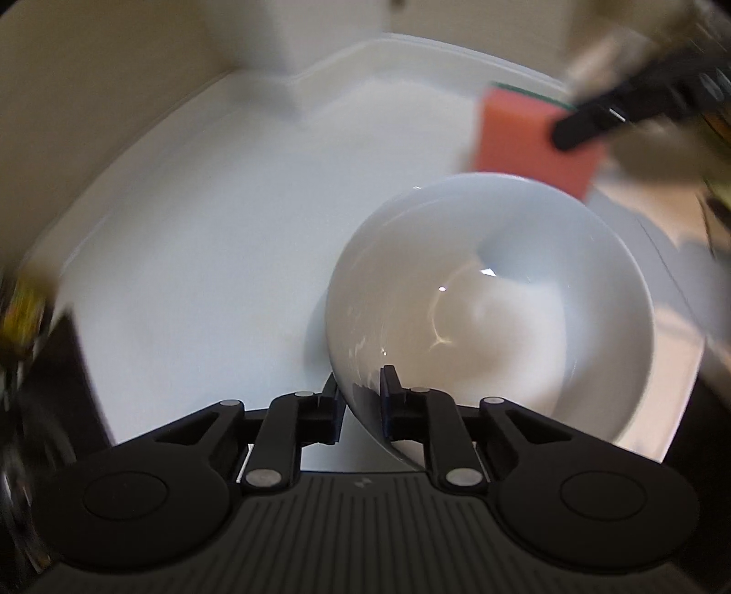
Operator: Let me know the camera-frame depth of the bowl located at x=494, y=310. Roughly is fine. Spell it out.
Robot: One hundred ninety-six millimetres.
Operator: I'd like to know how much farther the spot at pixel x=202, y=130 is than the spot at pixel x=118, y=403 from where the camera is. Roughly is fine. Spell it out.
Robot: One hundred sixty-five millimetres.
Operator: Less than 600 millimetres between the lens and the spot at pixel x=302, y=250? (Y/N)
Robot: Y.
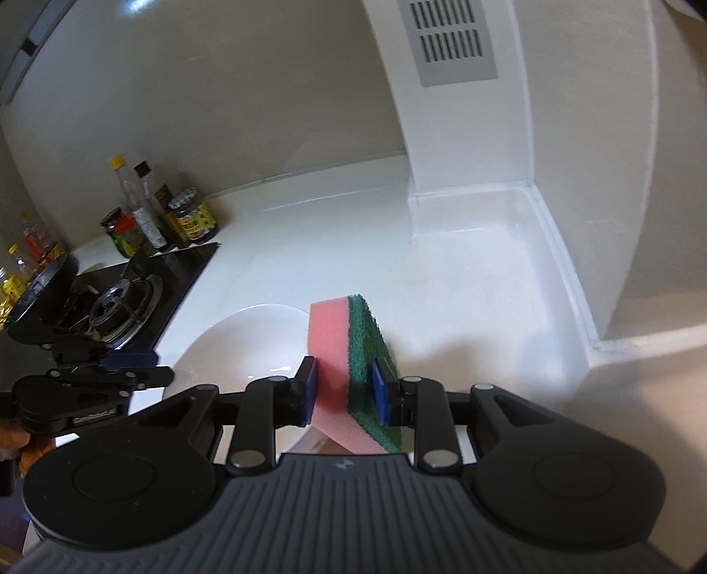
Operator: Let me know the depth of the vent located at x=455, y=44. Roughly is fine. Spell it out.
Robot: Two hundred fifty millimetres.
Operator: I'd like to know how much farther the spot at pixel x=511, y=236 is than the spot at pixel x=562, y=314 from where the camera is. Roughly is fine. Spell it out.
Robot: One hundred twenty-nine millimetres.
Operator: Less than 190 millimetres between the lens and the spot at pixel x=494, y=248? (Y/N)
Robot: N.
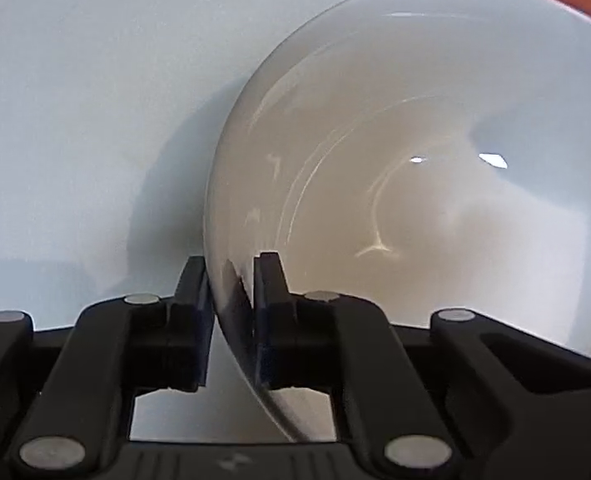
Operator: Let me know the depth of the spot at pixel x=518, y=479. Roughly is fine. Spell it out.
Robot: Sixty-one millimetres.
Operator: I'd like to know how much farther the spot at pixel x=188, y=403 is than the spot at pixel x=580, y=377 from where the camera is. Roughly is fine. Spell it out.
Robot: One hundred seventeen millimetres.
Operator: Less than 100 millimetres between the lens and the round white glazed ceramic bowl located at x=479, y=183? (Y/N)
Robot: N.
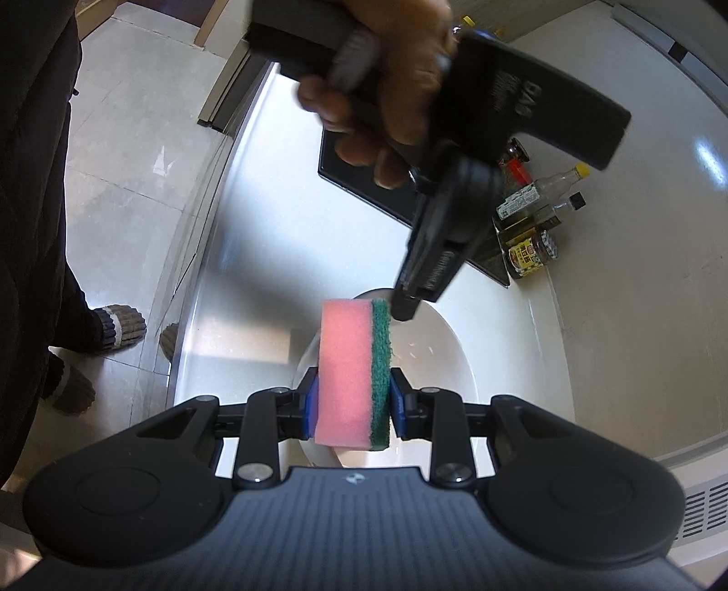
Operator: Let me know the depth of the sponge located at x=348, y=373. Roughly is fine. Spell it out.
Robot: One hundred thirty millimetres.
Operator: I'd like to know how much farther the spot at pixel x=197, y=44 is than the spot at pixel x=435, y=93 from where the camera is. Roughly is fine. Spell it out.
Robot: One thousand four hundred nine millimetres.
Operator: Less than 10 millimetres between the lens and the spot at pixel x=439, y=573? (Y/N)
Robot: N.
